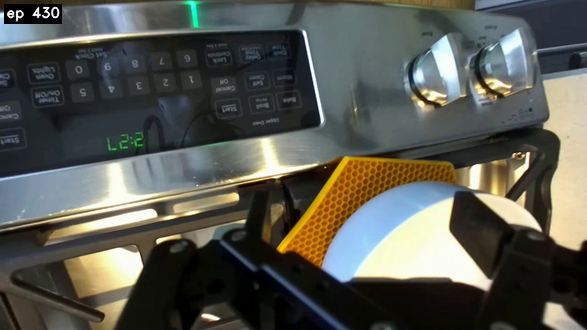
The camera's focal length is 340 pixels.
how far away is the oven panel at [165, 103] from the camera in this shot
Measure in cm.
25.3 cm

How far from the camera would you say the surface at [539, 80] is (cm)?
32.1 cm

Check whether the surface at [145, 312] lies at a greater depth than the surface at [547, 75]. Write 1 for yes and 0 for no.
0

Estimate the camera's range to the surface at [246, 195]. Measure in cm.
26.2 cm

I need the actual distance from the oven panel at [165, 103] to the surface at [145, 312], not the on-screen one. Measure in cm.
20.0 cm

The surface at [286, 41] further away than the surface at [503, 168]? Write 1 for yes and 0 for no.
0

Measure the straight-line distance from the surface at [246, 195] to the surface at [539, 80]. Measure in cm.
29.6 cm

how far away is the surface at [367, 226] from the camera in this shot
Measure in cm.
22.1 cm

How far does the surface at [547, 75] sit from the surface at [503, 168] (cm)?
11.0 cm

